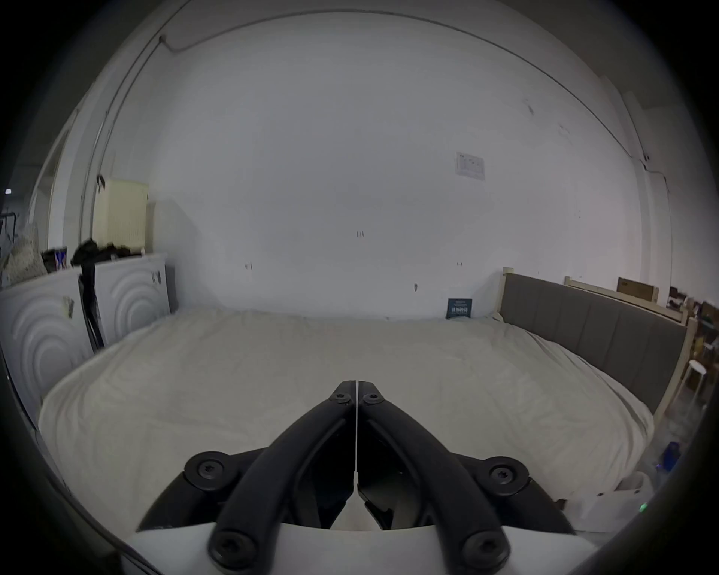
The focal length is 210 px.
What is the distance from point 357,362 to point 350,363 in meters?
0.026

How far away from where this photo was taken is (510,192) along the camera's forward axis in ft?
3.660

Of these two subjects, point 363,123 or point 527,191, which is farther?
point 527,191

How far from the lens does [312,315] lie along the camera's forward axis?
121.2cm

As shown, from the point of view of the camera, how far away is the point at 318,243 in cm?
113.8

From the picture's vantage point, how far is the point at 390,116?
1.002 metres

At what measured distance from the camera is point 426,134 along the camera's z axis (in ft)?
3.385

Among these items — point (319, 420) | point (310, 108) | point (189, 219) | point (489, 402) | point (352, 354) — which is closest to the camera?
point (319, 420)

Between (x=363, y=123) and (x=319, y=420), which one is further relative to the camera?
(x=363, y=123)

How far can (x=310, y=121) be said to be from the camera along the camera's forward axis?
991mm

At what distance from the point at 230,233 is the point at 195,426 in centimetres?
109.4

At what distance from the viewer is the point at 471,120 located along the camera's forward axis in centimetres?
100.8

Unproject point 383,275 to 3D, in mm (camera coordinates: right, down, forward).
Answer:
(133, -73, 1187)

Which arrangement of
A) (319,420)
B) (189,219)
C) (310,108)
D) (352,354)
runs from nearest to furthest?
(319,420) → (352,354) → (310,108) → (189,219)

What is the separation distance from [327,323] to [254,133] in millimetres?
1232

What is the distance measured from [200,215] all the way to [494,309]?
6.610 feet

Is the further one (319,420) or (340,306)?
(340,306)

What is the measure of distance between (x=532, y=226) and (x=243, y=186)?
1939 mm

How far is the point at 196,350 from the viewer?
0.603 metres

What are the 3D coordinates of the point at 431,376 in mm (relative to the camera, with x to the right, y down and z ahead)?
(222, 273, 604)

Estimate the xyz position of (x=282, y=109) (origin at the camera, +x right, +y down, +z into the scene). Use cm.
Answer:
(-48.2, -111.1, 95.8)

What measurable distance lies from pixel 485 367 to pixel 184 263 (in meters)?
1.748

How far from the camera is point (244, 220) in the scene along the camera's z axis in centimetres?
109.0
